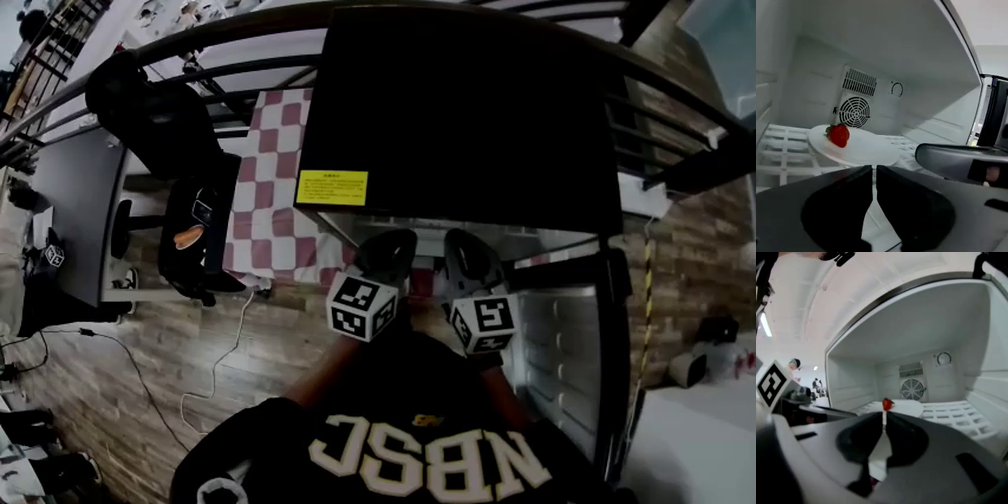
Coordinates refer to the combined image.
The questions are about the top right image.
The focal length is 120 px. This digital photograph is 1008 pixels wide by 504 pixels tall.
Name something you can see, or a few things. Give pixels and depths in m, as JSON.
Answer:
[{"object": "white shelf", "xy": [779, 154], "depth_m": 0.119}, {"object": "open fridge", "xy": [777, 23], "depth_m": 0.066}]

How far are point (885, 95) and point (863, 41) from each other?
17.3 centimetres

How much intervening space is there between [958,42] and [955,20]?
0.03 metres

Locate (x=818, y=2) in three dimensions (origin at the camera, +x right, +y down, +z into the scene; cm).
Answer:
(-7.0, -13.8, 8.5)

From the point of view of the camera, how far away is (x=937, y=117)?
0.31 meters

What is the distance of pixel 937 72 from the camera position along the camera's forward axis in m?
0.23

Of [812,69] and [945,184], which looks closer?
[945,184]

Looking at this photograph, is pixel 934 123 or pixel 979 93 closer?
pixel 979 93

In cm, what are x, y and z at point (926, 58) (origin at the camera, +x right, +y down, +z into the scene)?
(7.8, -11.4, 18.5)

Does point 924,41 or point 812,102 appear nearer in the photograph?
point 924,41

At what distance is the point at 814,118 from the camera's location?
235 millimetres

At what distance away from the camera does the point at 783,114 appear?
19.5 cm

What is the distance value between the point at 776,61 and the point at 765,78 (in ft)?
0.12

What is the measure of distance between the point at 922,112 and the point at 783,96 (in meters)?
0.34

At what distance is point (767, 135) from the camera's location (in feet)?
0.45

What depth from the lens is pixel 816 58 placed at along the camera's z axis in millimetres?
196

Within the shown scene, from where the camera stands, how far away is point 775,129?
159 millimetres

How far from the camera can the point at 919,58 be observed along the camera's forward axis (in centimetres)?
19.3
